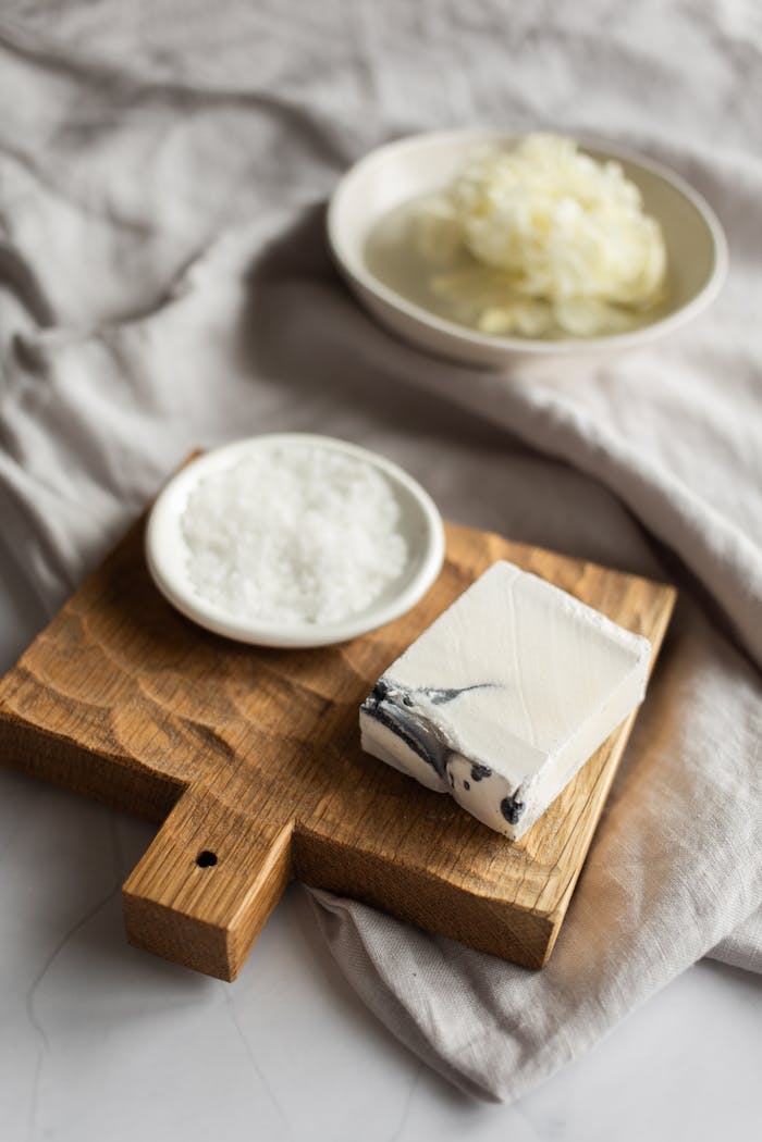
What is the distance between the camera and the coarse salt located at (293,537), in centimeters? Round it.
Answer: About 58 centimeters.
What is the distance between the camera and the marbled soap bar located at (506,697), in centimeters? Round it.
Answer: About 53 centimeters.
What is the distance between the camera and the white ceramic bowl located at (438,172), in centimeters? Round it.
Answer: About 74 centimeters.
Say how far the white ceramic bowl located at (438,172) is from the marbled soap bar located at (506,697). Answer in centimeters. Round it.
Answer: It comes to 29 centimeters.
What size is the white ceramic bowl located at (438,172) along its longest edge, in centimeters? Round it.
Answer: My estimate is 15 centimeters.
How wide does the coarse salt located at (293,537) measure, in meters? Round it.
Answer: I'd put it at 0.07 meters.
